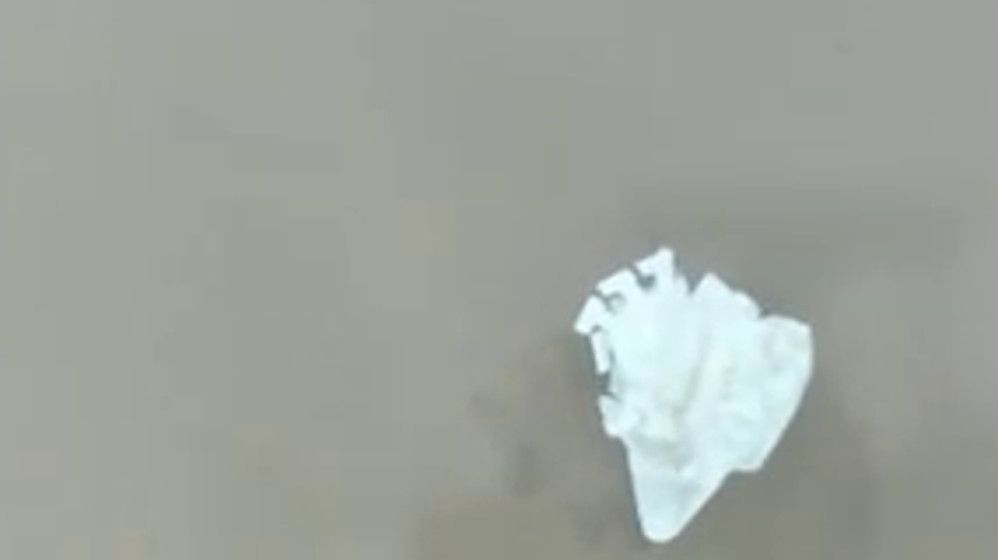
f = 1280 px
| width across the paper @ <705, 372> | 5 cm |
